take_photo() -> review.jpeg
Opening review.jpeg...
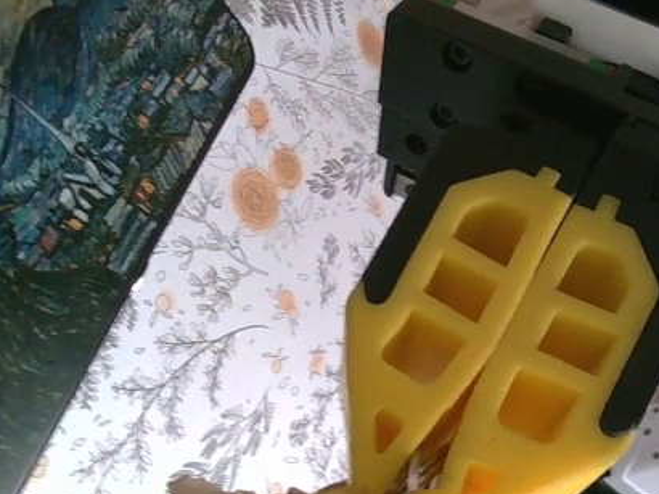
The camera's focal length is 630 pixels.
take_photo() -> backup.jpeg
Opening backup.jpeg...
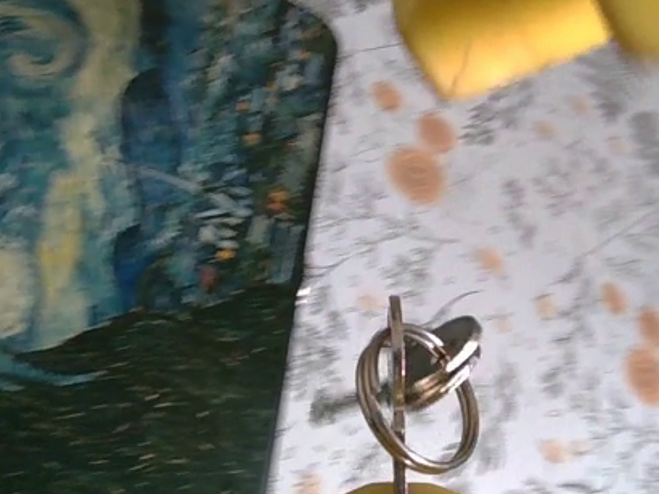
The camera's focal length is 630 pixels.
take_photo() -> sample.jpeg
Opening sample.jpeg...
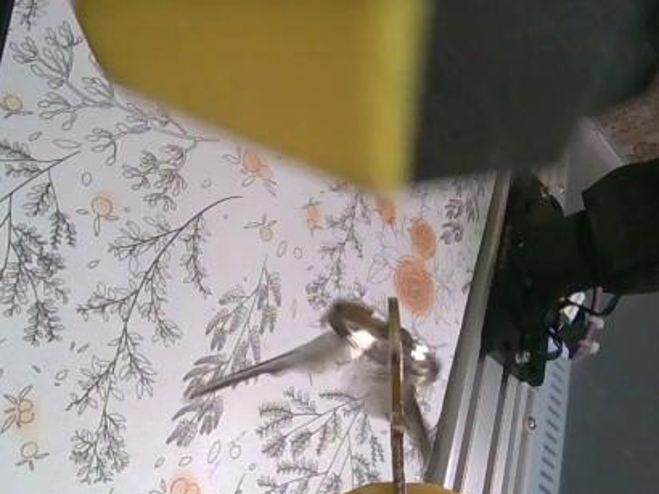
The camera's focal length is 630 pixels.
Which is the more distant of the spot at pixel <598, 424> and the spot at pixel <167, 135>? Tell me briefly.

I'd go with the spot at pixel <598, 424>.

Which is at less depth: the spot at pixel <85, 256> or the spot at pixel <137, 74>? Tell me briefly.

The spot at pixel <137, 74> is closest.

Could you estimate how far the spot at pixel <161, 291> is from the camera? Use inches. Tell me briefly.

Roughly 11.8 inches.

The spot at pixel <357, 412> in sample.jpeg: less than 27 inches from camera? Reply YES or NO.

YES

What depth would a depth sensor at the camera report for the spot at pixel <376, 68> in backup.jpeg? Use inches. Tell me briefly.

I'd say 15.9 inches.

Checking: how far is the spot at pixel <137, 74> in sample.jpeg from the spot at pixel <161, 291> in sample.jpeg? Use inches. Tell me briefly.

9.3 inches or so.

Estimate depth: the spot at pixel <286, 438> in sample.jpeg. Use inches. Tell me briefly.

Its depth is about 12.6 inches.

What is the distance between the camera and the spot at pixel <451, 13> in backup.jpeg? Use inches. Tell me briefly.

Around 3.9 inches.

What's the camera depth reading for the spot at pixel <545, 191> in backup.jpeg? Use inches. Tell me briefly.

About 16.7 inches.

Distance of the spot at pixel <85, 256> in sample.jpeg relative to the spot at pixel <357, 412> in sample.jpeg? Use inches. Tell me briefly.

About 6.6 inches.

